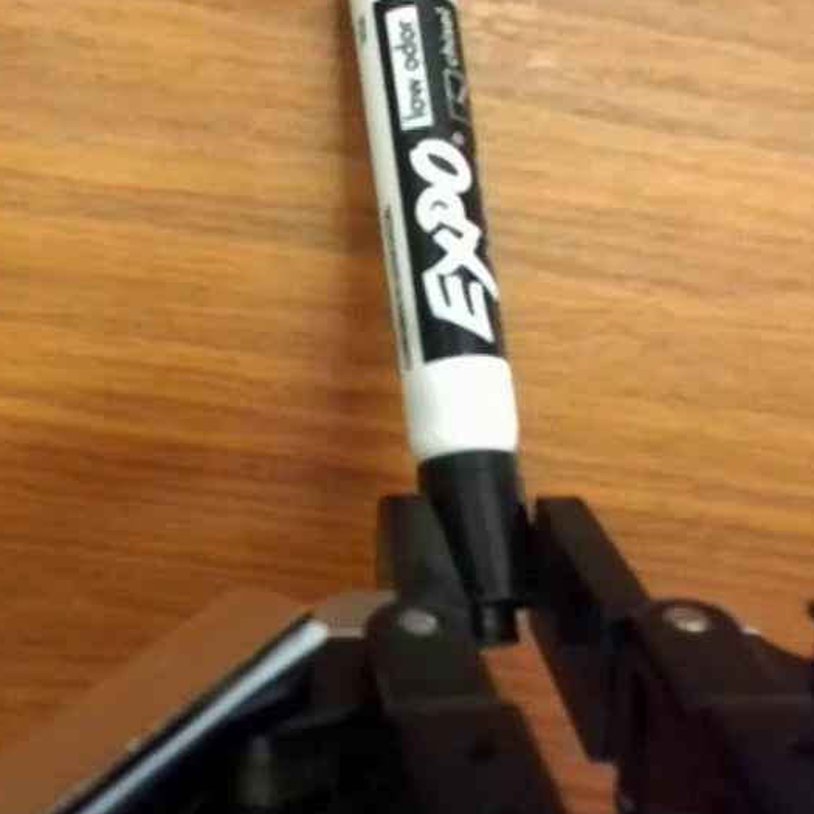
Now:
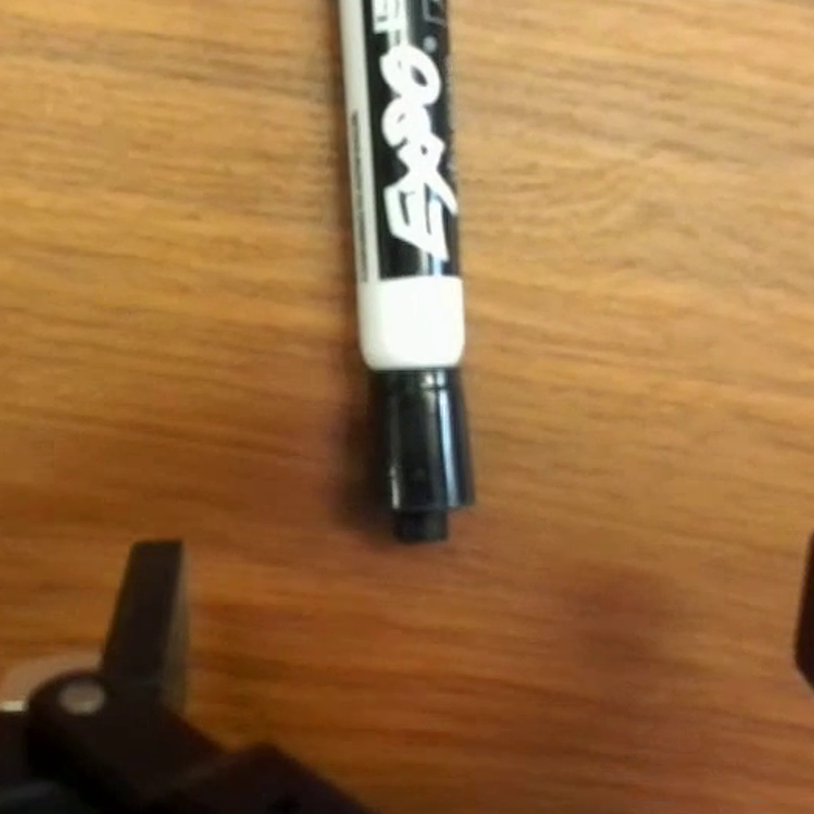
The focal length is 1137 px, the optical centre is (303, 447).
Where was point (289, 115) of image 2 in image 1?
[316, 265]
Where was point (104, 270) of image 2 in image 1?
[148, 413]
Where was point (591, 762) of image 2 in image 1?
out of view
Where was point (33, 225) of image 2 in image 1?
[81, 374]
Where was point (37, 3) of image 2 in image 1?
[79, 168]
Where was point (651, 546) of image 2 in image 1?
hidden
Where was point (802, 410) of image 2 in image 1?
[792, 521]
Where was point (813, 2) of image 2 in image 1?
[795, 148]
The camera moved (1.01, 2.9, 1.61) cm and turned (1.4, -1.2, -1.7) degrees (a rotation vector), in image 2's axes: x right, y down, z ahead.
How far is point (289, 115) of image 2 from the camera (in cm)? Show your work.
In image 1: (316, 265)
Lens distortion: small
Without the rotation = (316, 265) rotated by (-1.4, 1.2, 1.7) degrees = (345, 294)
Parallax in y = 294 - 115 = 179 px
Pixels from centre = 294 - 447 = -153 px
Depth = (focal length * move down - pixels from centre * move ahead) / parallax = (1137 * 2.9 - (-153) * 1.61) / 179 = (3297.3 - (-246.33)) / 179 = 3543.63 / 179 = 19.8 cm
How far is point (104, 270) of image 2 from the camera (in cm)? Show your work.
In image 1: (148, 413)
Lens distortion: small
Without the rotation = (148, 413) rotated by (-1.4, 1.2, 1.7) degrees = (173, 437)
Parallax in y = 437 - 270 = 167 px
Pixels from centre = 437 - 447 = -10 px
Depth = (focal length * move down - pixels from centre * move ahead) / parallax = (1137 * 2.9 - (-10) * 1.61) / 167 = (3297.3 - (-16.1)) / 167 = 3313.4 / 167 = 19.8 cm
